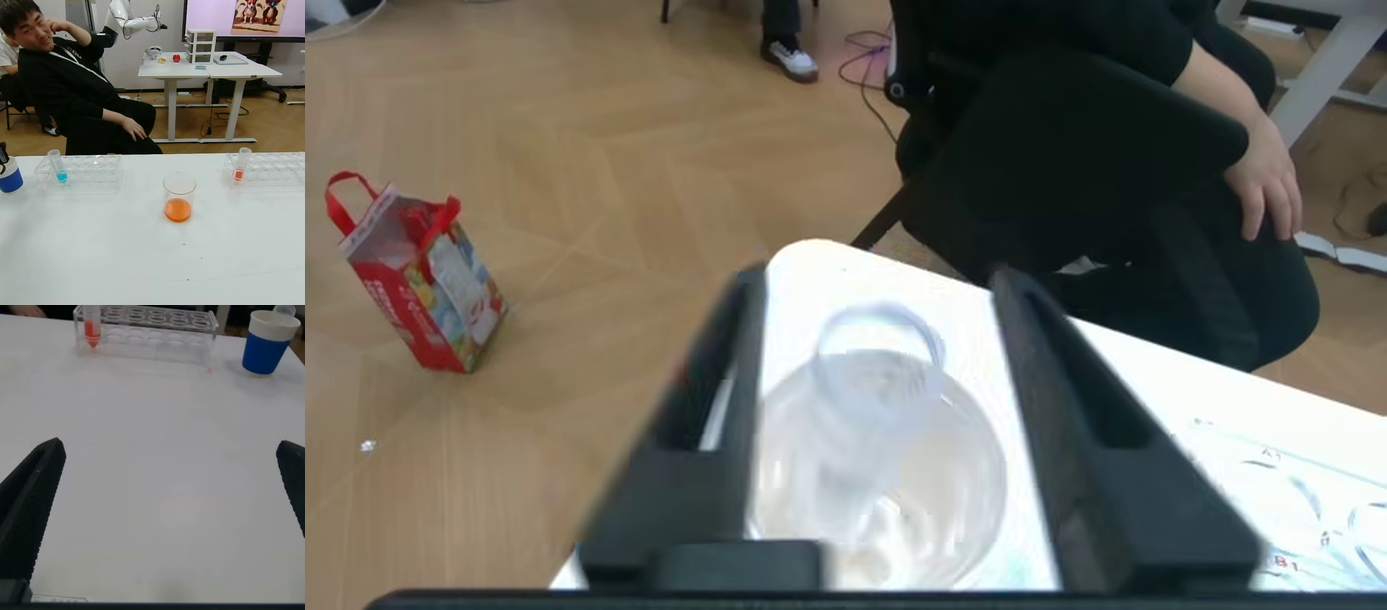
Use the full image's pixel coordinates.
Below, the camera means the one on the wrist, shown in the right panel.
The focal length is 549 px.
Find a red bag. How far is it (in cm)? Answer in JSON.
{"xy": [420, 278], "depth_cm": 88.6}
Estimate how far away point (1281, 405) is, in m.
0.271
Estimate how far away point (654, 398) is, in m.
1.063
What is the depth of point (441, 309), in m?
0.936
